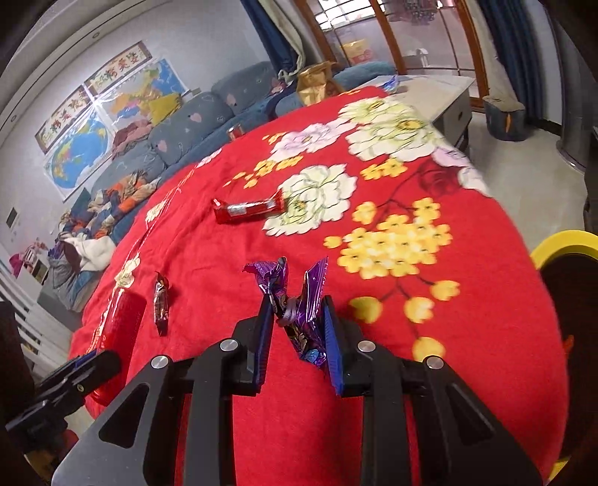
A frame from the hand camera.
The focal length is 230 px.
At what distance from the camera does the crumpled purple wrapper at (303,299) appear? 4.5 inches
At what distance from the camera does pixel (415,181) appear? 7.3 inches
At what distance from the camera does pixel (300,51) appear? 69.6 inches
